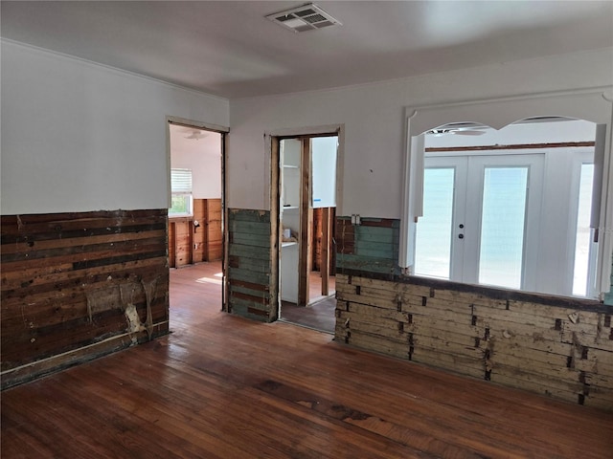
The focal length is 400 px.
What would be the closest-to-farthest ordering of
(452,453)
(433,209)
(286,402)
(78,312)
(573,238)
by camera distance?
(452,453) → (286,402) → (78,312) → (573,238) → (433,209)

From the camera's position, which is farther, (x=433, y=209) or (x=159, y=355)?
(x=433, y=209)

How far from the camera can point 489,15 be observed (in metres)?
2.19

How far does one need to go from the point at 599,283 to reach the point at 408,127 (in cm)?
179

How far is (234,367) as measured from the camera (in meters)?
3.27

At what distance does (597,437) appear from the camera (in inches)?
96.2

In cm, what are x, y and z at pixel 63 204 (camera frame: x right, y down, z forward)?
(-188, -20, 312)

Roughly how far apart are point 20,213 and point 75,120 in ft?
2.72

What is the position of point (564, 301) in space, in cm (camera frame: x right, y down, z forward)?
(181, 51, 283)

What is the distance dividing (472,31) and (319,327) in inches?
120

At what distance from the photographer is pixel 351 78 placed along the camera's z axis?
3.48 meters

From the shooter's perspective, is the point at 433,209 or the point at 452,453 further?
the point at 433,209

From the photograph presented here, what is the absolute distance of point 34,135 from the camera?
9.58ft

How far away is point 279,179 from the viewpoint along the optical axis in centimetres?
436

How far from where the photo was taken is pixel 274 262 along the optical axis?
441 cm

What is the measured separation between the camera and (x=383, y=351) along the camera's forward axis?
3.61 m

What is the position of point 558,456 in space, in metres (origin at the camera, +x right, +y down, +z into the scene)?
(1.41, 1.27, 2.25)

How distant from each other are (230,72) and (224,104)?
1.14m

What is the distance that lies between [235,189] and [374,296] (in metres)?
2.00

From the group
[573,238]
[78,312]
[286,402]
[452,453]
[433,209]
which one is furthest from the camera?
[433,209]

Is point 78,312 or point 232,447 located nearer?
point 232,447

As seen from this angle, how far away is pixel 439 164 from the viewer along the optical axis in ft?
18.6

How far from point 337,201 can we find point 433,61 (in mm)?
1439
